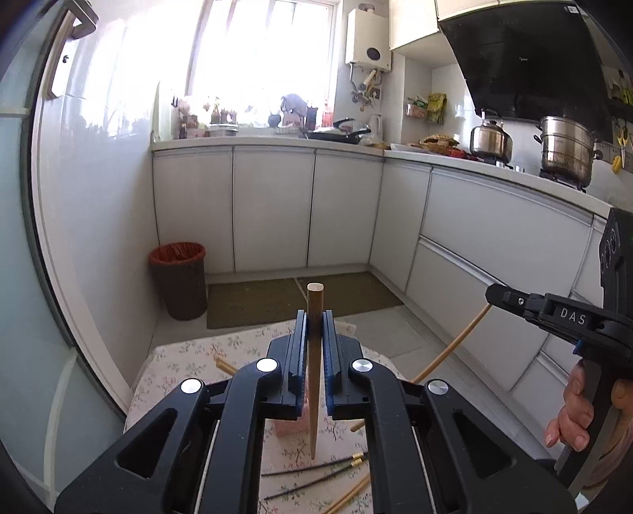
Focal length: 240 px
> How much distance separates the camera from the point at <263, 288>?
1298 mm
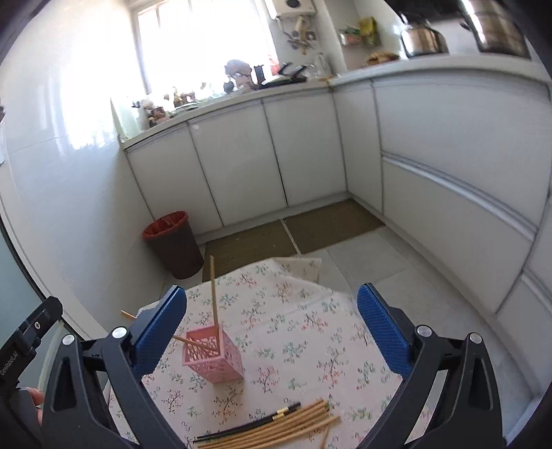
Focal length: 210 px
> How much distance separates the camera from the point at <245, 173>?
1133 mm
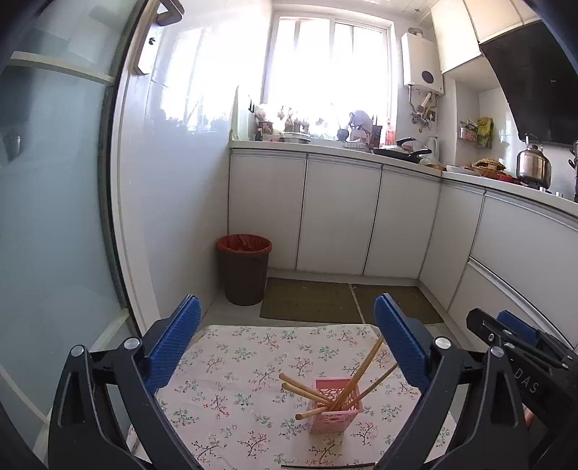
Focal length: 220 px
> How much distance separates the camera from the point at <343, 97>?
1523 mm
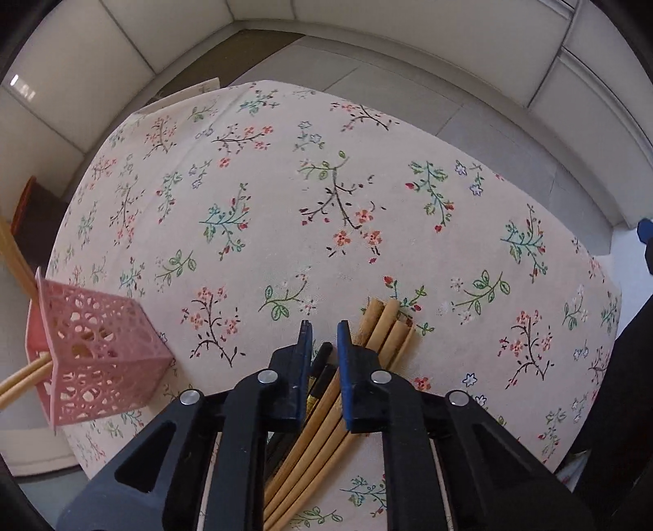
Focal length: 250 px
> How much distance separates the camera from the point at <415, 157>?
162 mm
